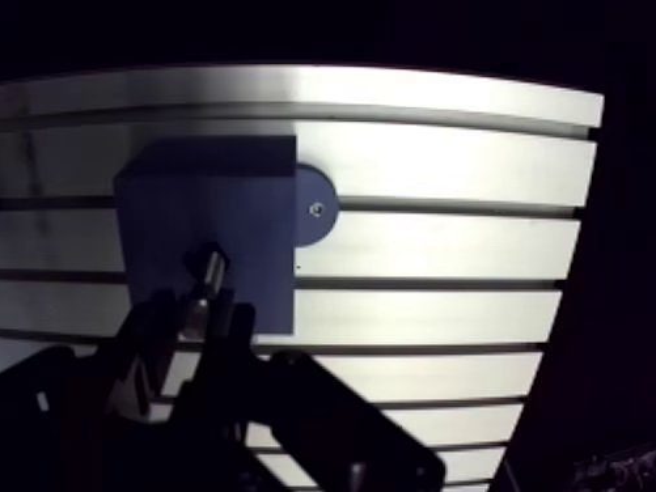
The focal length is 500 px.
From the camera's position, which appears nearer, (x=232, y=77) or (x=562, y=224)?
(x=232, y=77)

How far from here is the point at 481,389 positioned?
0.34 meters

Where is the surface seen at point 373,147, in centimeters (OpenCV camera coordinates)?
(2.4, -5.1, 25.9)

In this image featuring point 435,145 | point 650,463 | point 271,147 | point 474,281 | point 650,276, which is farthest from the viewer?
point 650,463

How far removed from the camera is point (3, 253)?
0.898ft

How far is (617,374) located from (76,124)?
77.05 inches

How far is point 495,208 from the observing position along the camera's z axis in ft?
0.93

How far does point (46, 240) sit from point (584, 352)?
5.729 feet

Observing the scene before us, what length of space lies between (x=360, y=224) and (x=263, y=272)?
8.5 centimetres

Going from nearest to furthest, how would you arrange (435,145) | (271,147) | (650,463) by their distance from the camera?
(271,147) → (435,145) → (650,463)

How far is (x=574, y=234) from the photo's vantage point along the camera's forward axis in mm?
287

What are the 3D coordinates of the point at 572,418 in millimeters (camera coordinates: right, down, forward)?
(978, 665, 1727)

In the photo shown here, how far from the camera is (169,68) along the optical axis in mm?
235

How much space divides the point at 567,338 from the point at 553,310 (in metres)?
1.43

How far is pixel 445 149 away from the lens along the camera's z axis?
26.1 cm

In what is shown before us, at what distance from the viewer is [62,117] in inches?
9.68

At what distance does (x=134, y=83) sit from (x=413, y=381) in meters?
0.26

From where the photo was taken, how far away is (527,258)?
29.3 centimetres

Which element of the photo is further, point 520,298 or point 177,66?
point 520,298

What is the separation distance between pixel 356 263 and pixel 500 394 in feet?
0.52

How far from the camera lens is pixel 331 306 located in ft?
0.99

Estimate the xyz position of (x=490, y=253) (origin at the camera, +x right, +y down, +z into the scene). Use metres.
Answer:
(0.097, 0.004, 0.290)
